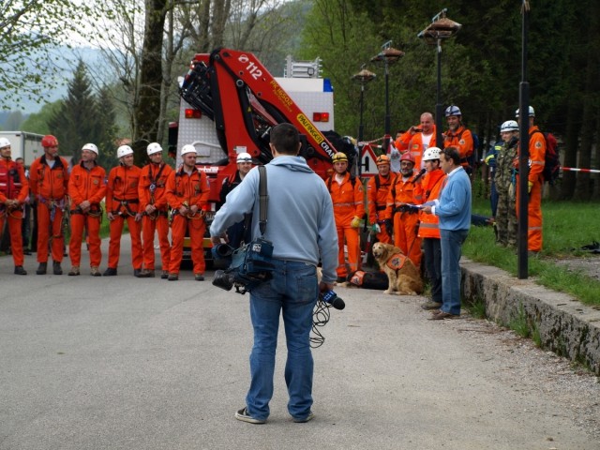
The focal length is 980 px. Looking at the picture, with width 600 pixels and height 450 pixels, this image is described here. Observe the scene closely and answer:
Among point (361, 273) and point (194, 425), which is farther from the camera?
point (361, 273)

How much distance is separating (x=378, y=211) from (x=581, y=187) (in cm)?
2327

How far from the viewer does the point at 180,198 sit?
50.0 feet

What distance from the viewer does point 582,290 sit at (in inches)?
372

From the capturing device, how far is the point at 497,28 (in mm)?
35000

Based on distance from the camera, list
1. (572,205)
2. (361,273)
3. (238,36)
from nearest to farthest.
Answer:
(361,273) → (572,205) → (238,36)

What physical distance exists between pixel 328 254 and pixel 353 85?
1023 inches

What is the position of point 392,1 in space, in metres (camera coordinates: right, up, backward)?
(3.47, 8.40, -36.72)

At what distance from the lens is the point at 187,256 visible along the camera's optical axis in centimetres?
1711

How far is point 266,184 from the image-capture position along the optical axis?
6496 millimetres

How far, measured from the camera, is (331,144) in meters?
16.6

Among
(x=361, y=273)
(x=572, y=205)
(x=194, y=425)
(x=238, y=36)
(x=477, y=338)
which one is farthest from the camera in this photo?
(x=238, y=36)

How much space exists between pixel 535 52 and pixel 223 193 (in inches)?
902

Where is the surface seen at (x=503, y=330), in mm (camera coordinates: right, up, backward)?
(2149, -1112, -10297)

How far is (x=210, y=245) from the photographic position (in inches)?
625

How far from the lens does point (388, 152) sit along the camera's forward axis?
2061 centimetres

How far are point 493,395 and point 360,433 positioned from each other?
1609 millimetres

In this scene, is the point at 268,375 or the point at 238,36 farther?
the point at 238,36

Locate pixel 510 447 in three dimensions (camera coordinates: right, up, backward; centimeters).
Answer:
(129, -136, -598)

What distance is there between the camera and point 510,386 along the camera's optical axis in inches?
304

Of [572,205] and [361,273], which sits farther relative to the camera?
[572,205]

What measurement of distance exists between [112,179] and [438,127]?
5.29m

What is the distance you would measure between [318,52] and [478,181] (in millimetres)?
8988
